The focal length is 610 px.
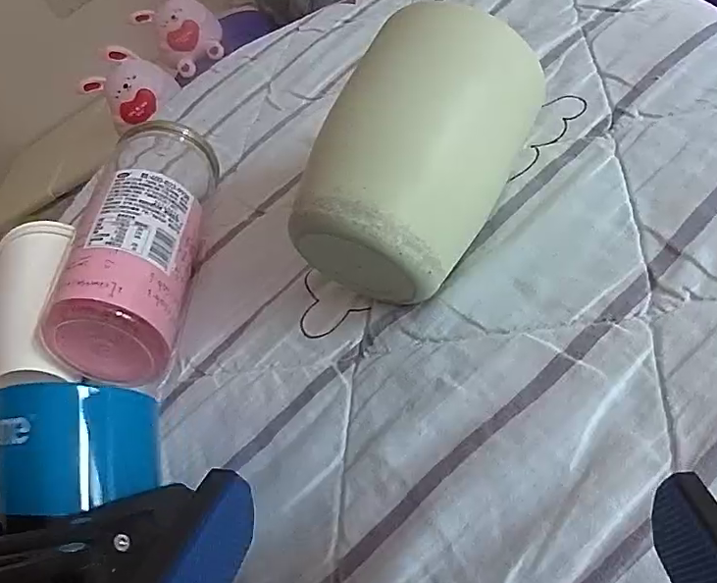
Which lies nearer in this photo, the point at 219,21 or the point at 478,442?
the point at 478,442

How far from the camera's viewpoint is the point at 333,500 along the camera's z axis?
197mm

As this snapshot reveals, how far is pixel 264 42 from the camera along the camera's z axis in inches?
18.94

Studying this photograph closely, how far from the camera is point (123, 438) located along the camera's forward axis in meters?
0.175

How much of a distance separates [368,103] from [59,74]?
1661mm

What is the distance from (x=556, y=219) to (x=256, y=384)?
5.42 inches

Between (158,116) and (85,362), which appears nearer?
(85,362)

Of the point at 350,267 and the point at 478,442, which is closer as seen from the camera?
the point at 478,442

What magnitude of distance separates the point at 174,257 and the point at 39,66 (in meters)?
1.595

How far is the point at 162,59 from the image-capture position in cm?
94.3

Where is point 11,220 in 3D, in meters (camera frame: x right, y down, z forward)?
(-0.931, -0.196, 1.416)

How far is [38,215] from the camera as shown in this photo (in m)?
1.327

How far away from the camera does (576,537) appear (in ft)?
0.487

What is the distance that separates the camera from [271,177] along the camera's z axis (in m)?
0.339

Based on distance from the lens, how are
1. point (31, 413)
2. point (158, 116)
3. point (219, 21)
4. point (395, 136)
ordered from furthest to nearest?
1. point (219, 21)
2. point (158, 116)
3. point (395, 136)
4. point (31, 413)

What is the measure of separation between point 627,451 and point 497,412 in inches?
1.73

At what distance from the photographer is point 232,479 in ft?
0.367

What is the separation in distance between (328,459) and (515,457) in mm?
69

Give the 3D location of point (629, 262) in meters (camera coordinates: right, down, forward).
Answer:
(0.092, -0.011, 0.193)

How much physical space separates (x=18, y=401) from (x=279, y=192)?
194mm

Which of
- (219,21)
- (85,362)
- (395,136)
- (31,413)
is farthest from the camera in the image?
(219,21)

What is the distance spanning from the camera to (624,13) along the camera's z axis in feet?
0.922

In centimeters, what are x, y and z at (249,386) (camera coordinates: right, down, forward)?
(-4.6, 3.9, 25.0)
